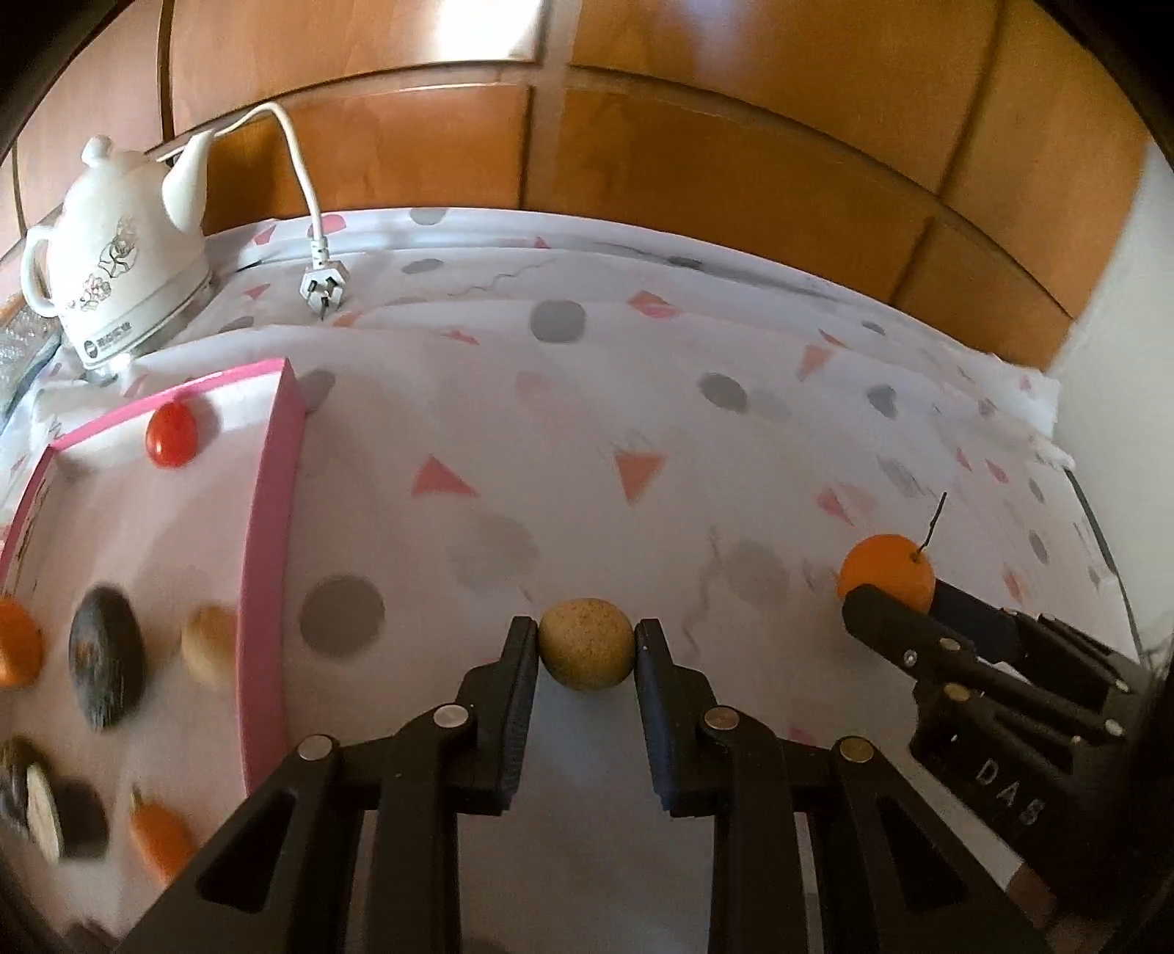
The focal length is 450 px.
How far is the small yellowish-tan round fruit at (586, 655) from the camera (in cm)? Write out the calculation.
True size ≈ 2.3 cm
Edges: (586, 598), (586, 690)
Apparent size = 690 - 598 = 92 px
Distance = focal length × true size / apparent size = 450 × 2.3 / 92 = 11.2 cm
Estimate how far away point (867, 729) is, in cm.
13.3
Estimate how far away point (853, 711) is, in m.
0.137
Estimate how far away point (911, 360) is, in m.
0.319
